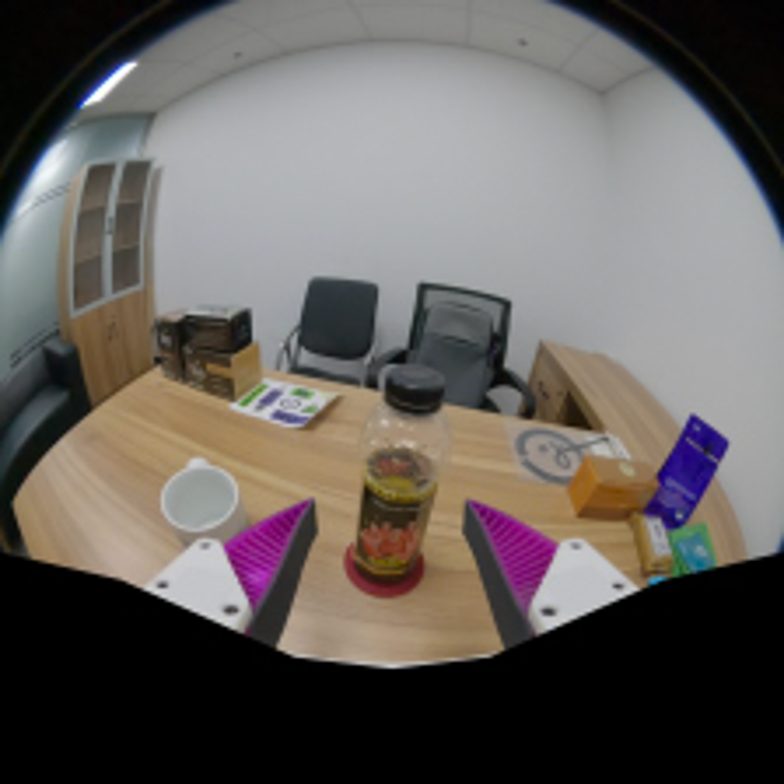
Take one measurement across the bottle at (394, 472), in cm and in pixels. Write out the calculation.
Actual size ≈ 5.2 cm
Opposite edges: (367, 469), (439, 479)
Size in the image = √((439 − 367)² + (479 − 469)²) = 73 px
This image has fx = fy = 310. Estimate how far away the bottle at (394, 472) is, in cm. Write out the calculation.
Depth = focal length × actual size / size in the image = 310 × 5.2 / 73 = 22.1 cm
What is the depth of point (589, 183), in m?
1.135
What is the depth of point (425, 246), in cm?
150.9
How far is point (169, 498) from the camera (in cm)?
23.8
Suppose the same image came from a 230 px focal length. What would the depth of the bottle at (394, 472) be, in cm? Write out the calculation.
Depth = focal length × actual size / size in the image = 230 × 5.2 / 73 = 16.4 cm
